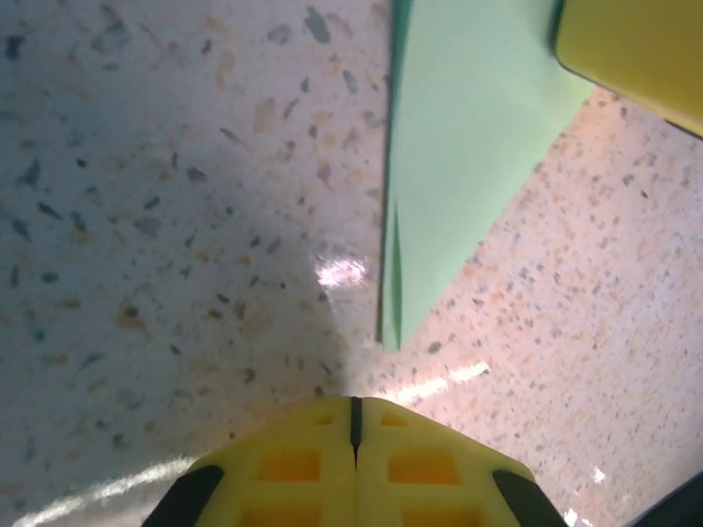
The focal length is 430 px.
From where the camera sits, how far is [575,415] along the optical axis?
0.163 m

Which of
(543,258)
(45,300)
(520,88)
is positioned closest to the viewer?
(45,300)

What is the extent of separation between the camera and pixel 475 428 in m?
0.130

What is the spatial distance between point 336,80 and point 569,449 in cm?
17.7

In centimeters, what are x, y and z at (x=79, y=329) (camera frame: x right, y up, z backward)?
(-4.0, -1.0, -6.3)

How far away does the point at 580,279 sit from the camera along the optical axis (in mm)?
125

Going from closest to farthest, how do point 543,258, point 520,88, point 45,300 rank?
point 45,300 < point 520,88 < point 543,258

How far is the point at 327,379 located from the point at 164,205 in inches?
1.97

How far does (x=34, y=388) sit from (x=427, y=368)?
80 millimetres

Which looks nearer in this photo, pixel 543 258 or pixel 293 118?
pixel 293 118

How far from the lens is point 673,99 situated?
64mm

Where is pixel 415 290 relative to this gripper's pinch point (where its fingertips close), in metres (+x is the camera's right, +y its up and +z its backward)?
(0.013, 0.028, 0.000)

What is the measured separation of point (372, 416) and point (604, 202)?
8.6cm

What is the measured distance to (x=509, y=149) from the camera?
9.0 centimetres

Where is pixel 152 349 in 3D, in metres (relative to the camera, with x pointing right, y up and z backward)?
(-0.033, -0.014, -0.070)

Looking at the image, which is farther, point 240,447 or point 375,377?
point 375,377

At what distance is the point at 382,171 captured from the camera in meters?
0.077

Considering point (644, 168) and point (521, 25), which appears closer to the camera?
point (521, 25)

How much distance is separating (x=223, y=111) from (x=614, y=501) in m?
0.289

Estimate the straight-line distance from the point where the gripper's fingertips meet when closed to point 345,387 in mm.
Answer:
7

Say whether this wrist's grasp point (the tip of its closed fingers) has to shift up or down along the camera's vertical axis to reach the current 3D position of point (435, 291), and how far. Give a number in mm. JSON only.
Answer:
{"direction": "up", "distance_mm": 28}

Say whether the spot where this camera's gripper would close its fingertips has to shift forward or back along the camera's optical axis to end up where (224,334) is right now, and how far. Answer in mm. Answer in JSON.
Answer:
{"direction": "back", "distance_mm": 18}

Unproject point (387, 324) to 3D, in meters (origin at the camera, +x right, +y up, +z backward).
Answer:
(0.008, -0.013, -0.094)

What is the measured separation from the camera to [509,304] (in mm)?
113

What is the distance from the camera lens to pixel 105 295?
0.063 meters

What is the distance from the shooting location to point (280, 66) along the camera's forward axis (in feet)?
0.202
